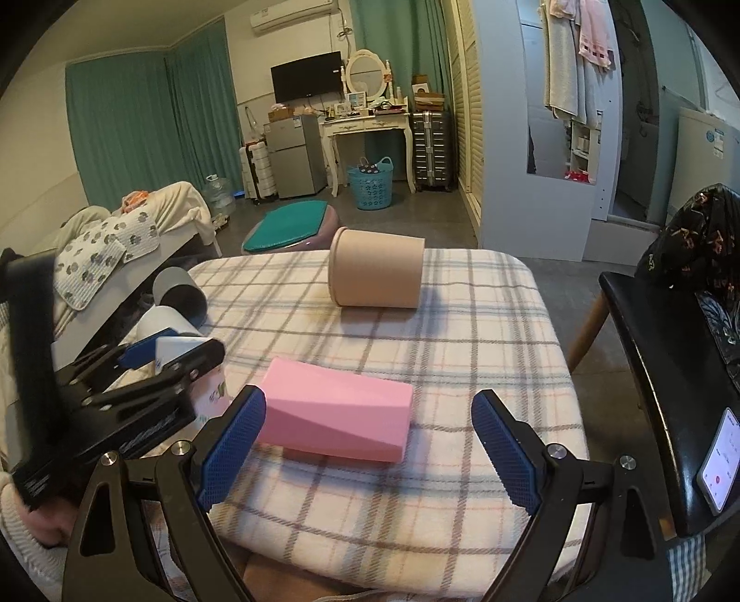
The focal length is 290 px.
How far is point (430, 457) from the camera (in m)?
0.179
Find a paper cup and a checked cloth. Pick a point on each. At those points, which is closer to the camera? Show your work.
Paper cup: pixel (373, 268), depth ≈ 26.5 cm
Checked cloth: pixel (433, 523), depth ≈ 14.1 cm
Depths: 14.1 < 26.5
Closer to the camera: checked cloth
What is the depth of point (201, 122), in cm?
248.3
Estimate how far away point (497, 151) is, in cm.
101.1
